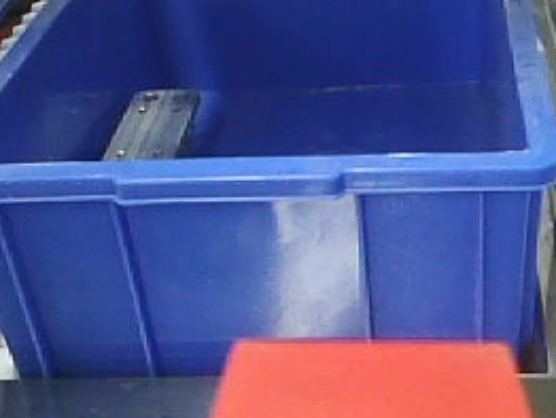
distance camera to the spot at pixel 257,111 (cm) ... 94.5
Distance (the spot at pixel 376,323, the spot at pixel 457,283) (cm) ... 5.3
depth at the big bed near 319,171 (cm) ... Not in the image
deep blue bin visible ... Yes
